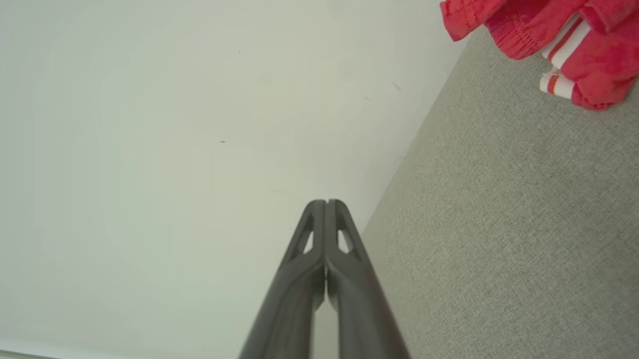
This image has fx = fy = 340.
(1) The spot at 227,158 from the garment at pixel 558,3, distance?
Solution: 0.524 m
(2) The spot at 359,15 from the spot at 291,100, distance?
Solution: 0.155 m
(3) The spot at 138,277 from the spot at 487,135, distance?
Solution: 0.795 m
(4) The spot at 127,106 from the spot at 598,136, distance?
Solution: 0.606 m
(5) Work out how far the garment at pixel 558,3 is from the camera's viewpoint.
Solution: 0.155 m
